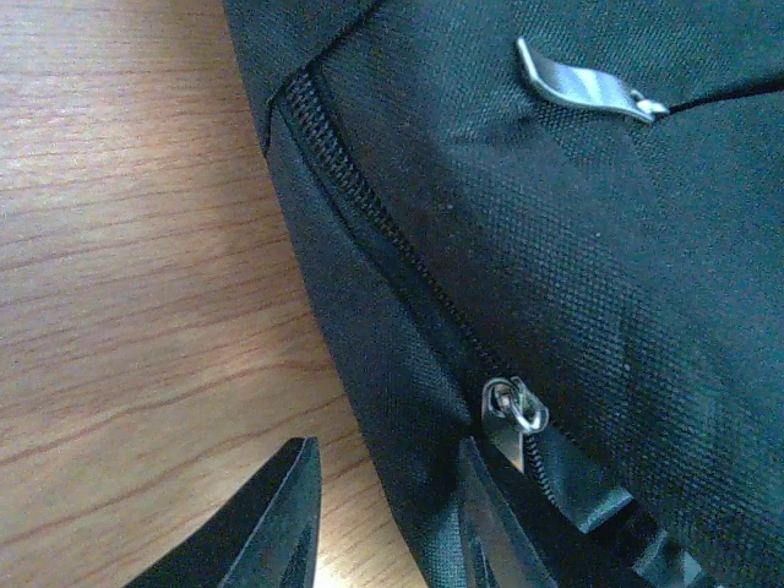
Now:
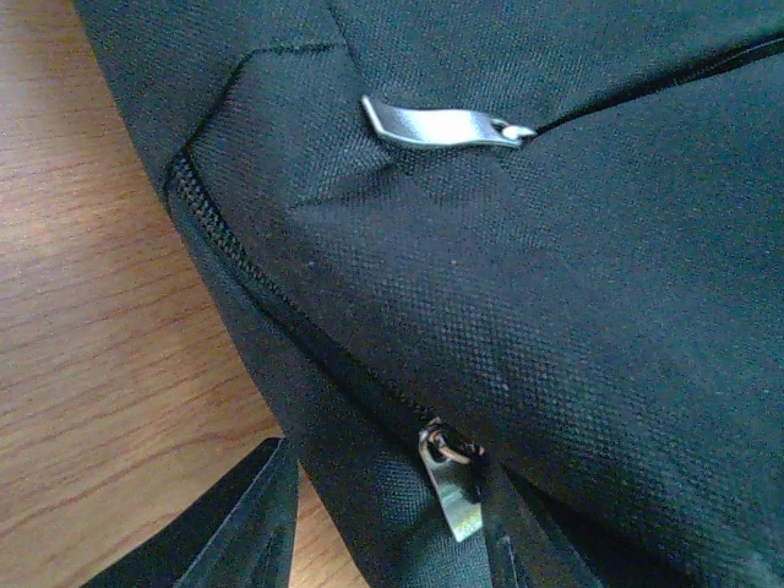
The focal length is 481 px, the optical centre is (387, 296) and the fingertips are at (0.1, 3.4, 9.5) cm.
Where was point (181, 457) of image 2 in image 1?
[263, 380]
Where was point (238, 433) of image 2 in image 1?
[318, 365]
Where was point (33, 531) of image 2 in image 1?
[128, 426]
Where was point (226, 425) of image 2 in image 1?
[307, 356]
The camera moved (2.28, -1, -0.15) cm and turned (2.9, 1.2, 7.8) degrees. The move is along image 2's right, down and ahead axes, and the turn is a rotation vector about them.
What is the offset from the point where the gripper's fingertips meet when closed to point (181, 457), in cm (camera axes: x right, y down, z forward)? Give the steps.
In image 1: (263, 380)
Lens distortion: small
Corrected for the turn = (263, 380) rotated by (-2.9, -1.2, -7.8) degrees = (265, 423)
Parallax in x = 265 − 181 = 84 px
Pixels from centre = 265 − 387 = -122 px
Depth = (focal length × move right − pixels from centre × move ahead) / parallax = (481 × 2.28 − (-122) × (-0.15)) / 84 = (1096.68 − 18.3) / 84 = 1078.38 / 84 = 12.8 cm
Right of the camera = (x − centre x) × depth / focal length = (181 − 387) × 12.8 / 481 = -5.5 cm
Down from the camera = (y − centre y) × depth / focal length = (457 − 296) × 12.8 / 481 = 4.3 cm
From the fingertips = (right, down, depth) − fingertips = (-5.5, 4.3, 12.8) − (0.1, 3.4, 9.5) = (-5.6, 0.9, 3.3) cm
Between the fingers? no
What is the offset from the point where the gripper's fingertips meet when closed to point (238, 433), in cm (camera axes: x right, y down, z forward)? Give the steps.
In image 1: (318, 365)
Lens distortion: small
Corrected for the turn = (318, 365) rotated by (-2.9, -1.2, -7.8) degrees = (319, 400)
Parallax in x = 319 − 238 = 81 px
Pixels from centre = 319 − 387 = -68 px
Depth = (focal length × move right − pixels from centre × move ahead) / parallax = (481 × 2.28 − (-68) × (-0.15)) / 81 = (1096.68 − 10.2) / 81 = 1086.48 / 81 = 13.4 cm
Right of the camera = (x − centre x) × depth / focal length = (238 − 387) × 13.4 / 481 = -4.2 cm
Down from the camera = (y − centre y) × depth / focal length = (433 − 296) × 13.4 / 481 = 3.8 cm
From the fingertips = (right, down, depth) − fingertips = (-4.2, 3.8, 13.4) − (0.1, 3.4, 9.5) = (-4.3, 0.4, 3.9) cm
Between the fingers? no
